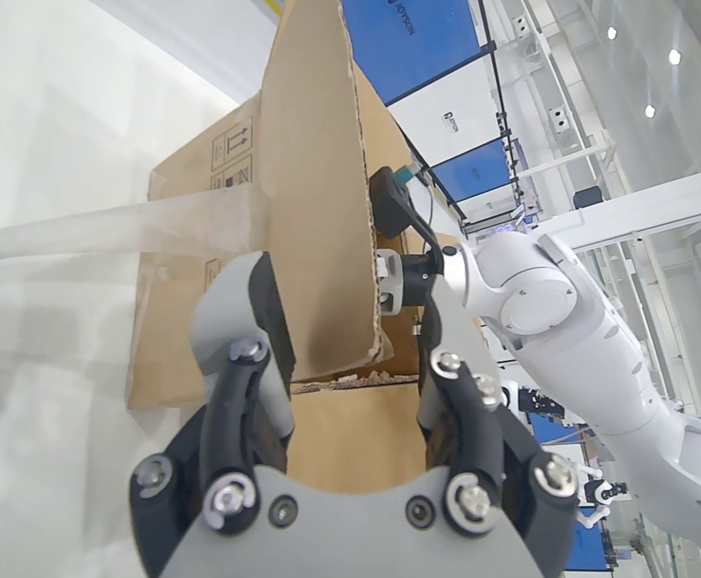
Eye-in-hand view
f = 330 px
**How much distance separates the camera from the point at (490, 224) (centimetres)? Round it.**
531

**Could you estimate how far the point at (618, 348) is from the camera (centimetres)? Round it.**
32

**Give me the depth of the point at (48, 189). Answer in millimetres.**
254

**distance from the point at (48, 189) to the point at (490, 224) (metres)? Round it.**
5.75

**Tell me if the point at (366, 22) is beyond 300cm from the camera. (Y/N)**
N.

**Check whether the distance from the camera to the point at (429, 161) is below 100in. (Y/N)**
N.

